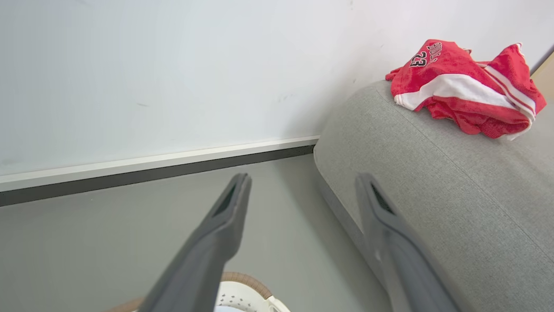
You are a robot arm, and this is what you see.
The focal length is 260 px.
Prompt: Find the depth of the point at (128, 299). I need it in m.
Response: 0.411 metres

Prompt: What's the camera's distance to the point at (194, 146)? I need it in m.
Response: 0.573 metres

Prompt: Q: distance between the point at (369, 192) and the point at (55, 152)? I need it in m.
Response: 0.535 metres

Prompt: Compute the depth of the point at (357, 243) in camera coordinates. I need it in m.
Response: 0.541 metres

Prompt: Tell me the distance from the viewpoint to the point at (55, 152). I need it in m.
Response: 0.442 metres

Prompt: Which one is farther, camera-wise: the point at (466, 133) or the point at (251, 226)?
Response: the point at (251, 226)

Prompt: Could you estimate how far the point at (369, 192) is from the camera? I need it in m.
Response: 0.086 metres

Prompt: How far do you reckon the point at (194, 146) is from the point at (357, 243)? I need it in m.
Response: 0.411 metres

